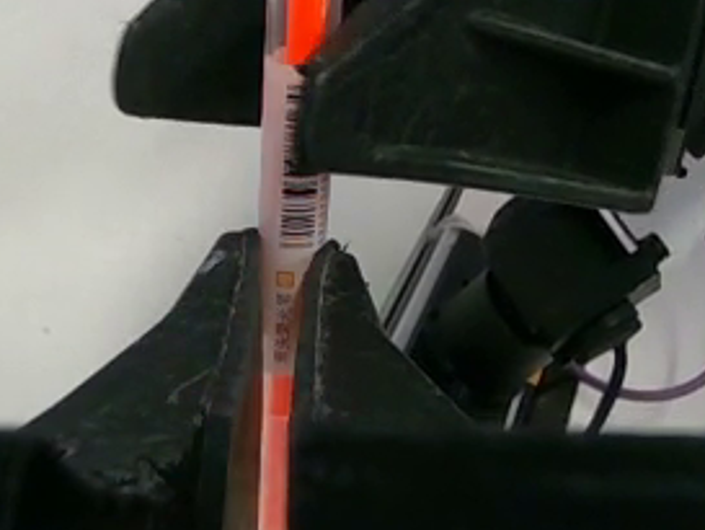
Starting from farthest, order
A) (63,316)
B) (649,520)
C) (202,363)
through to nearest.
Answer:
(63,316), (202,363), (649,520)

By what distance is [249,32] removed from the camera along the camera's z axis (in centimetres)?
15.6

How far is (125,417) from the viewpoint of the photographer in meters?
0.08

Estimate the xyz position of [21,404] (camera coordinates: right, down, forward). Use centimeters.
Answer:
(-14.6, 6.1, 45.2)

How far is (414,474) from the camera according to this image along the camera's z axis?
0.03m

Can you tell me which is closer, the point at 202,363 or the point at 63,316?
the point at 202,363

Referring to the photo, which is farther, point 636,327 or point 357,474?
point 636,327

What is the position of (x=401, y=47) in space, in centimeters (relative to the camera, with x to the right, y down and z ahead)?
(0.6, -2.8, 13.1)

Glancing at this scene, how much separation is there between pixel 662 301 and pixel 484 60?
2.166 feet

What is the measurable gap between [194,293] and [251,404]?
23 millimetres

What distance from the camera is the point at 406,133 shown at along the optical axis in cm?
13.7

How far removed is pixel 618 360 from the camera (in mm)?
576

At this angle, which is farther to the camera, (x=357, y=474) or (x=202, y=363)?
(x=202, y=363)

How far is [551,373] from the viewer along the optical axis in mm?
637

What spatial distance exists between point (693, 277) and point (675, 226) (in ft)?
1.11

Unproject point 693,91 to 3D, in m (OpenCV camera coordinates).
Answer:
(0.061, -0.031, 0.182)

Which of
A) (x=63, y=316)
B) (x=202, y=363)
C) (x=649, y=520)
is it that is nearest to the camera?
(x=649, y=520)

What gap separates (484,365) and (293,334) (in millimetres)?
444

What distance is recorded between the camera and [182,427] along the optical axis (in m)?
0.08

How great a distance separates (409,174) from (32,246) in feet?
1.30

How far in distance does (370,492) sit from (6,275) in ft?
1.57

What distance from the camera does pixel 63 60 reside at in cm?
58.2

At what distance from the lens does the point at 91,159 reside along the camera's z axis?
0.55 metres
